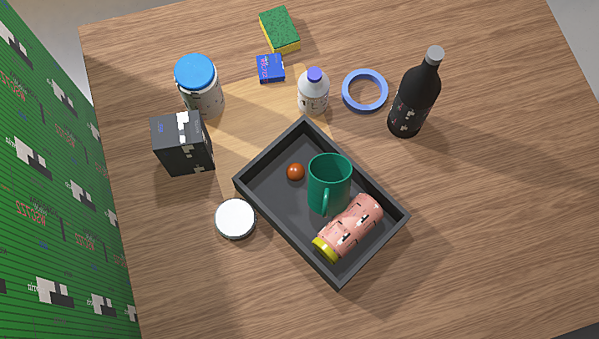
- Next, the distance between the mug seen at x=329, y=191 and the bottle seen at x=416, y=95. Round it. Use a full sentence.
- Measured in 3D, the distance from the mug seen at x=329, y=191 to the bottle seen at x=416, y=95 is 0.24 metres.
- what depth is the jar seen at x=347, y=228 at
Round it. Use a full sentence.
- The photo places the jar seen at x=347, y=228 at a depth of 1.08 metres.
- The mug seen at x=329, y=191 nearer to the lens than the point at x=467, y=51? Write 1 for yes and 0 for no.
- 1
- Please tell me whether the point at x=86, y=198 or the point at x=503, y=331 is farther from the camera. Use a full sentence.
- Seen from the camera, of the point at x=86, y=198 and the point at x=503, y=331 the further one is the point at x=86, y=198.
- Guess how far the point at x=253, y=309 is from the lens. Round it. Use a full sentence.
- Measured from the camera, the point at x=253, y=309 is 1.10 metres away.
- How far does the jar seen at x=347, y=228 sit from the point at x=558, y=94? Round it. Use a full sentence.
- The distance of the point at x=558, y=94 from the jar seen at x=347, y=228 is about 0.59 metres.
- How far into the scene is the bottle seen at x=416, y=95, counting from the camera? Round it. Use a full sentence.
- The bottle seen at x=416, y=95 appears at a camera distance of 1.03 metres.
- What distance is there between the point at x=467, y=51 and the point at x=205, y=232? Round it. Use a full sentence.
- Measured point to point, the point at x=467, y=51 and the point at x=205, y=232 are 0.72 metres apart.
